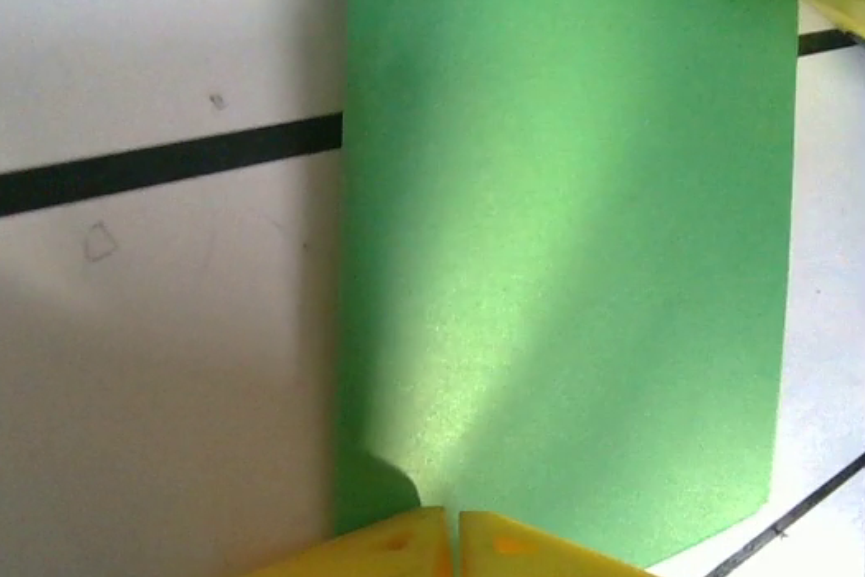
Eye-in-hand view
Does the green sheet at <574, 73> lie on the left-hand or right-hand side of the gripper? right
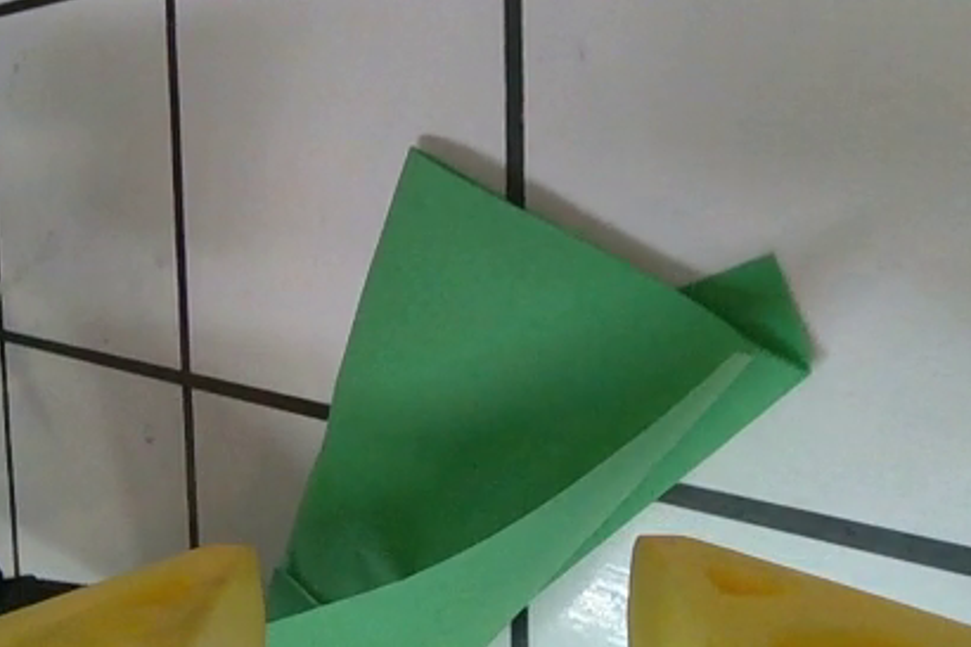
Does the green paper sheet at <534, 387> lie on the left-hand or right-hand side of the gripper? right
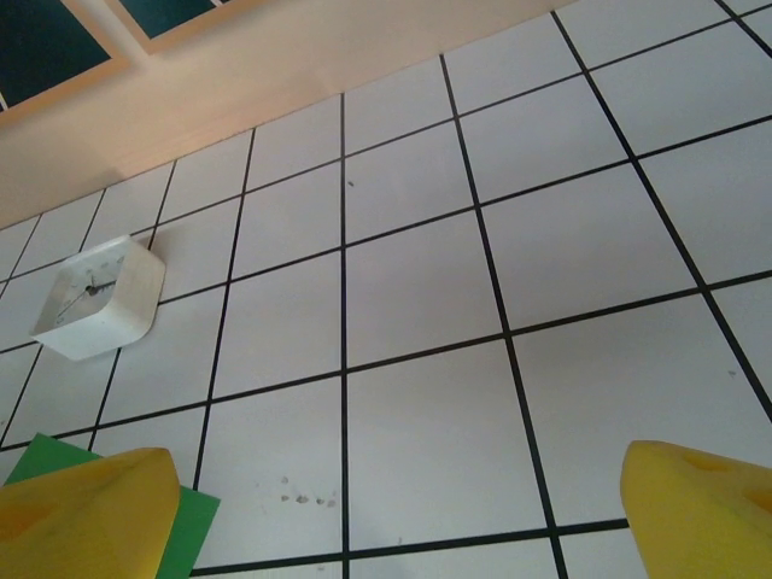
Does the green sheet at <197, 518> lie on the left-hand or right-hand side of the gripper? left
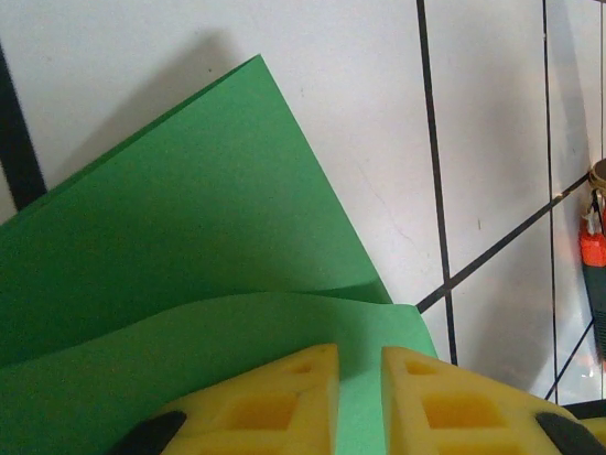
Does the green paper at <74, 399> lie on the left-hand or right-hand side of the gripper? left
